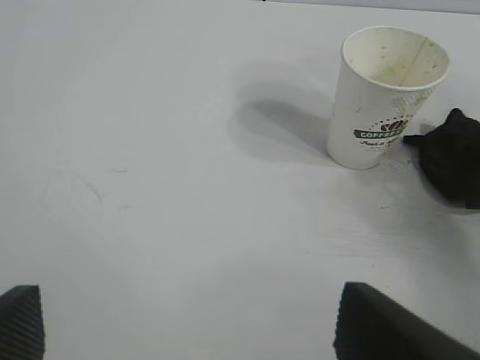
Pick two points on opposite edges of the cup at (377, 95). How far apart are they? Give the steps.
Actual span ~ 7.5 cm
Endpoints: (341, 68), (409, 120)
Apparent span = sqrt((409 - 341)**2 + (120 - 68)**2) = 86 px
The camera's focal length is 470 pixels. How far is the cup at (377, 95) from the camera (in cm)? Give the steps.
Distance = focal length * actual span / apparent span = 470 * 7.5 / 86 = 41.0 cm
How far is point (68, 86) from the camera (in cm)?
54.6
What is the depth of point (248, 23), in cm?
62.1
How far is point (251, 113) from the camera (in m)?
0.52
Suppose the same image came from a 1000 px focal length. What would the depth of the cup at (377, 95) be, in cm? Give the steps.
Distance = focal length * actual span / apparent span = 1000 * 7.5 / 86 = 87.2 cm
